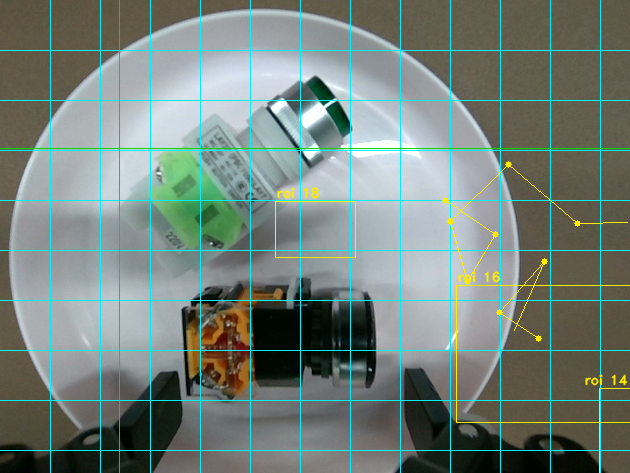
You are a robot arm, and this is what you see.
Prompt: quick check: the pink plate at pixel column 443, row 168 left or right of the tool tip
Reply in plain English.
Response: That's right.

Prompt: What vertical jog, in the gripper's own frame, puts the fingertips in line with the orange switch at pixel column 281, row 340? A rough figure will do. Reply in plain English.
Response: Roughly 1 inch up.

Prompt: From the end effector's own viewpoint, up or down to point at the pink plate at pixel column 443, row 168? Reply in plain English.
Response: Up.

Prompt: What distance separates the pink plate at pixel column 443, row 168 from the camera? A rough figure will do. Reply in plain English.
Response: Its depth is about 6 inches.

